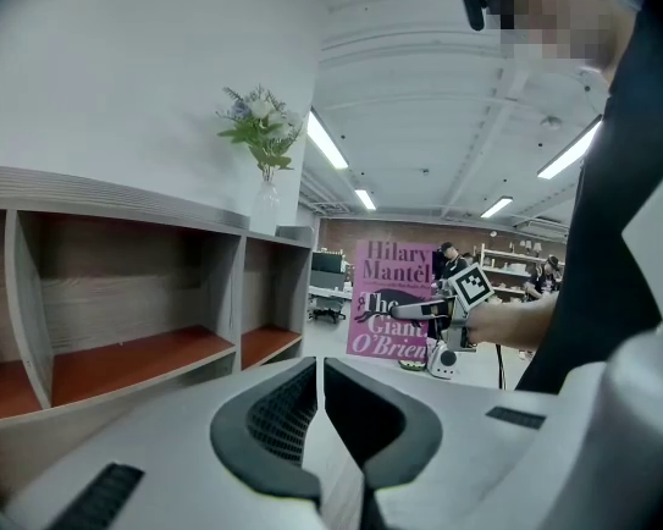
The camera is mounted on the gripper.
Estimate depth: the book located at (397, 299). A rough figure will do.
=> I'd estimate 0.36 meters.
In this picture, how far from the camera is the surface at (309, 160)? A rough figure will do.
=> It's about 2.84 meters away.
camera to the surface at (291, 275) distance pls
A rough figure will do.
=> Around 0.56 meters.
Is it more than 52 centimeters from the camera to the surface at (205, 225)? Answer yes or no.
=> No.
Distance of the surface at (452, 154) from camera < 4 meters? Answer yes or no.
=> Yes.
